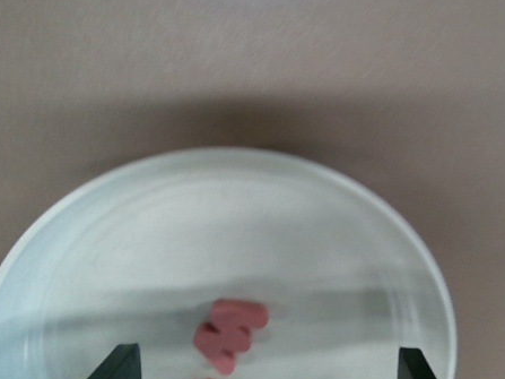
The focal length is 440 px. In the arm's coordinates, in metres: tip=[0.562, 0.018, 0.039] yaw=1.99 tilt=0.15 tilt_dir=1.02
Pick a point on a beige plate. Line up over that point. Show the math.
Beige plate: pixel (164, 220)
Spot straight below the gripper: (270, 309)
Offset right in the picture ~ -0.044 m
Offset up in the picture ~ 0.045 m
Picture right, in the arm's axes = (cos(yaw), sin(yaw)) = (cos(1.99), sin(1.99)) = (-0.407, 0.913)
Picture up, in the arm's axes = (-sin(yaw), cos(yaw)) = (-0.913, -0.407)
Move = offset right * picture right + offset up * picture up = -0.044 * (-0.407, 0.913) + 0.045 * (-0.913, -0.407) = (-0.023, -0.058) m
New position = tip + move = (0.562, 0.018) + (-0.023, -0.058) = (0.539, -0.040) m
Distance to move = sqrt((-0.023)**2 + (-0.058)**2) = 0.062 m
Already lined up (within 0.02 m)? 0.062 >= 0.02, so no
